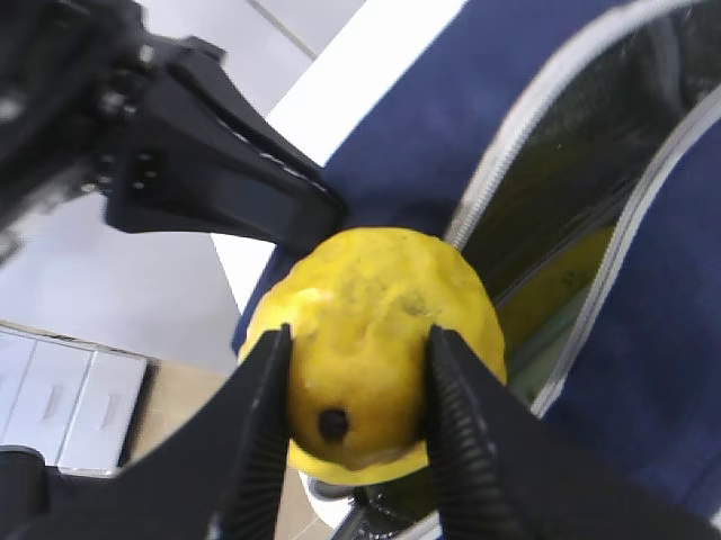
A string stretched from the pear near <377, 339> to the spot at pixel <521, 430> would measure 3.9 centimetres.
The spot at pixel <265, 421> lies at a distance from the spot at pixel <81, 242> of about 112.3 centimetres.
The image puts the pear near <377, 339> at a depth of 11.2 centimetres.
